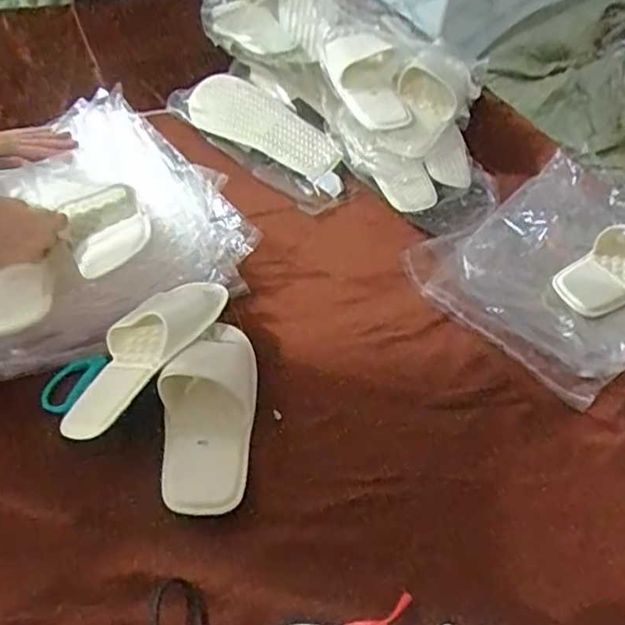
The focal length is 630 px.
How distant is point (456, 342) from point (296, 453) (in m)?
0.248

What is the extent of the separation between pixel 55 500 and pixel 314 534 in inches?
9.90

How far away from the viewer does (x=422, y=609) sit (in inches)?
21.41

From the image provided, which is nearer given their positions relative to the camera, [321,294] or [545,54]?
[321,294]

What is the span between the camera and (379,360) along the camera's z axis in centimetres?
74.5

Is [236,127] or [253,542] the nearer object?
[253,542]

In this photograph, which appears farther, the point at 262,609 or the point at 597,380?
the point at 597,380

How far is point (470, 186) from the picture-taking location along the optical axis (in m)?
0.980

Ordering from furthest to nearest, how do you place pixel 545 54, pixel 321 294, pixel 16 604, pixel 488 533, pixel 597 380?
pixel 545 54, pixel 321 294, pixel 597 380, pixel 488 533, pixel 16 604

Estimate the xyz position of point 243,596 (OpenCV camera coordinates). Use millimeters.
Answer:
(-61, 252, 548)

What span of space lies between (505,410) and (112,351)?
1.461 feet

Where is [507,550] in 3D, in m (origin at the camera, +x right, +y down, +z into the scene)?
(0.190, 0.232, 0.606)

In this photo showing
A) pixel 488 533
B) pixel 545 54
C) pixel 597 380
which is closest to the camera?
pixel 488 533

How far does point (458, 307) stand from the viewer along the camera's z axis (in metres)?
0.781

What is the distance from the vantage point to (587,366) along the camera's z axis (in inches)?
28.07

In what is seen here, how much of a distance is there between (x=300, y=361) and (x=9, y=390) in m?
0.320

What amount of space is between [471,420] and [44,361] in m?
0.482

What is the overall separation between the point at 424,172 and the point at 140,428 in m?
0.520

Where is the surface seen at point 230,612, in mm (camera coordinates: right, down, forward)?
(-71, 262, 538)

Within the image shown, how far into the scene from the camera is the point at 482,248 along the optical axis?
814 millimetres

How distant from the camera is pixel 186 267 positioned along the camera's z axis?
29.94 inches

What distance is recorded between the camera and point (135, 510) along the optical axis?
582 millimetres

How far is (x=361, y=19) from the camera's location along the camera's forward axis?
103.9 centimetres
